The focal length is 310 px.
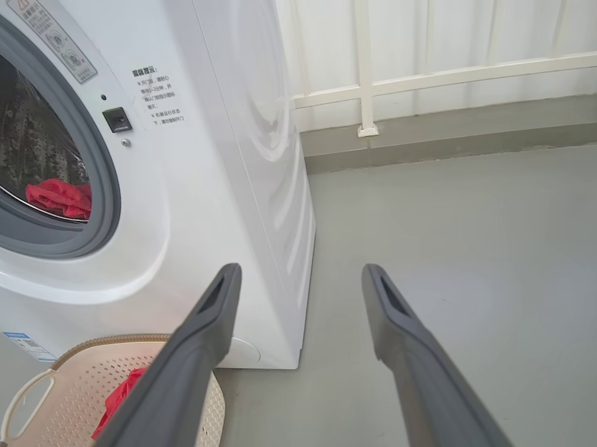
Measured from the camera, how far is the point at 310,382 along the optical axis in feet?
1.778

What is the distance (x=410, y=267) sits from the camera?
2.401ft

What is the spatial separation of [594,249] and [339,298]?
0.588 m

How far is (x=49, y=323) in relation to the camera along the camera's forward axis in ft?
1.728

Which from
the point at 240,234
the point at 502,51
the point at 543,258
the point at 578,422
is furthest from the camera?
the point at 502,51

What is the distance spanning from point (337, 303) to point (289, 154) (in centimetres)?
34.2

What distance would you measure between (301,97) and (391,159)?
16.69 inches

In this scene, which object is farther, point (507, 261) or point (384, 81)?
point (384, 81)

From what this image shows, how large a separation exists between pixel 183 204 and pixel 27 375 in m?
0.714

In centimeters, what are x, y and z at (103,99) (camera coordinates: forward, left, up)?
(30.0, 19.1, 12.2)

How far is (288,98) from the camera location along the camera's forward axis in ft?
2.145

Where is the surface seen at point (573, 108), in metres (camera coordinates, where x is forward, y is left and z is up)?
(1.108, -0.984, 0.411)

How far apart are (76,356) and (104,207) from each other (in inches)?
12.77

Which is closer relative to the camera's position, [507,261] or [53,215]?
[53,215]

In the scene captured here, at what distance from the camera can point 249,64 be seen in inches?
16.31

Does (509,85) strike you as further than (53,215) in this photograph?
Yes

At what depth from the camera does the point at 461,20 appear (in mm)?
1078

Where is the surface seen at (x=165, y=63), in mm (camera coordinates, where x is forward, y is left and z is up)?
(257, 110, 133)

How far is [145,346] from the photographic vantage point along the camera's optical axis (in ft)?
1.655

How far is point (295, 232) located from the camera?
0.605 metres

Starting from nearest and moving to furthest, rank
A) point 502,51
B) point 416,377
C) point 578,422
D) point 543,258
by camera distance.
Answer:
point 416,377
point 578,422
point 543,258
point 502,51

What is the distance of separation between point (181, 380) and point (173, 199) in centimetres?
30.2

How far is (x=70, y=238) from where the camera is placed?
0.432m
